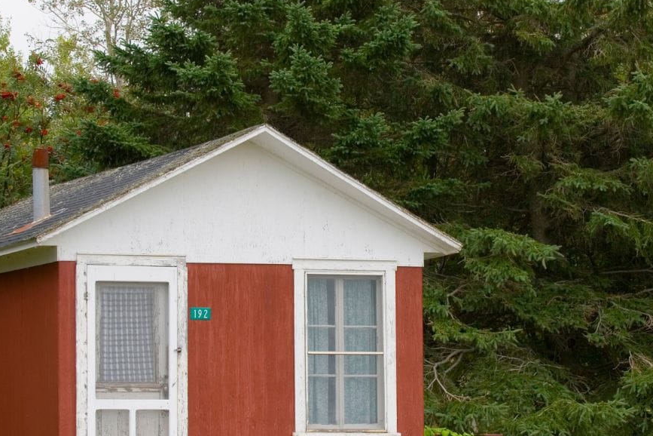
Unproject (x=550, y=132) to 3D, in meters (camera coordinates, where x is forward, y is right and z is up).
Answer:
(20.94, 3.27, 1.24)

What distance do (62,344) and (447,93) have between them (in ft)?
31.1

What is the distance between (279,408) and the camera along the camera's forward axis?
48.9ft

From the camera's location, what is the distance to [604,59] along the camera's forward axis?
22.1 m

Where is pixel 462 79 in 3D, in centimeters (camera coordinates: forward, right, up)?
(2325, 220, 223)

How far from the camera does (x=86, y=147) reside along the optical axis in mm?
21812

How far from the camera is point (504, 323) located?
72.4 ft

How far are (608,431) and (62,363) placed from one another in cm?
863

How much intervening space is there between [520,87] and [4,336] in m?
10.9

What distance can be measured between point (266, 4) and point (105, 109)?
11.1 feet

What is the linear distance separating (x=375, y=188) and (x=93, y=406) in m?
8.77

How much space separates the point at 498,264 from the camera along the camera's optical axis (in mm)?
20244

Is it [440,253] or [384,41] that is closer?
[440,253]

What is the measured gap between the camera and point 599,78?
22.9 m

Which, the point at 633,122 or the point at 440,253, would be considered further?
the point at 633,122

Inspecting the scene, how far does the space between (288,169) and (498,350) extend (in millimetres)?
7353

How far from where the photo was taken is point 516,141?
22.2 metres

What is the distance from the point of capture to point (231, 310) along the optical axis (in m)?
14.8

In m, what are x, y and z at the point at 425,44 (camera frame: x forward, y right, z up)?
(22.71, 1.57, 2.72)

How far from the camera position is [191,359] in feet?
47.7

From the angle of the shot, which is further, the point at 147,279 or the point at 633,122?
the point at 633,122
